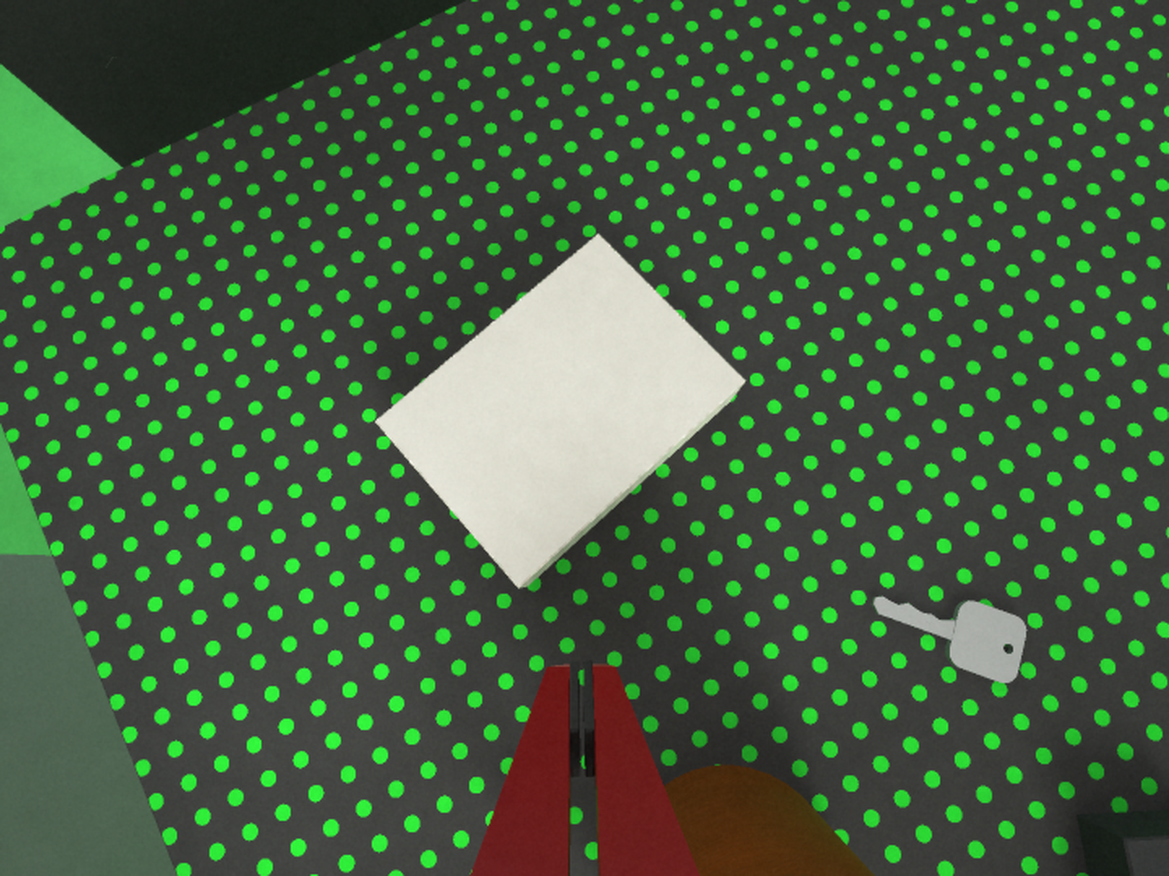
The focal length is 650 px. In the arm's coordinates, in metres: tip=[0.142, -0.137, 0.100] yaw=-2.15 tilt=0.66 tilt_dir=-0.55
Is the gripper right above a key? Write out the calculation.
Key: pixel (970, 636)
Spot straight below the gripper: (589, 621)
Gap right in the picture ≈ 0.156 m
Gap up in the picture ≈ -0.008 m
Picture right, in the arm's axes = (cos(yaw), sin(yaw)) = (cos(-2.15), sin(-2.15)) = (-0.547, -0.837)
Picture up, in the arm's axes = (-sin(yaw), cos(yaw)) = (0.837, -0.547)
Move = gap right × picture right + gap up × picture up = 0.156 × (-0.547, -0.837) + (-0.008) × (0.837, -0.547) = (-0.092, -0.126) m
New position = tip + move = (0.142, -0.137) + (-0.092, -0.126) = (0.050, -0.263) m
Length of the move = √((-0.092)² + (-0.126)²) = 0.156 m
Lined up (within 0.02 m)? 0.156 ≥ 0.02, so no
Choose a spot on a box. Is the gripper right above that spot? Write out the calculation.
Box: pixel (560, 409)
Spot straight below the gripper: (589, 621)
Gap right in the picture ≈ -0.009 m
Gap up in the picture ≈ 0.084 m
Picture right, in the arm's axes = (cos(yaw), sin(yaw)) = (cos(-2.15), sin(-2.15)) = (-0.547, -0.837)
Picture up, in the arm's axes = (-sin(yaw), cos(yaw)) = (0.837, -0.547)
Move = gap right × picture right + gap up × picture up = -0.009 × (-0.547, -0.837) + 0.084 × (0.837, -0.547) = (0.075, -0.038) m
New position = tip + move = (0.142, -0.137) + (0.075, -0.038) = (0.217, -0.175) m
Length of the move = √(0.075² + (-0.038)²) = 0.084 m
Lined up (within 0.02 m)? 0.084 ≥ 0.02, so no
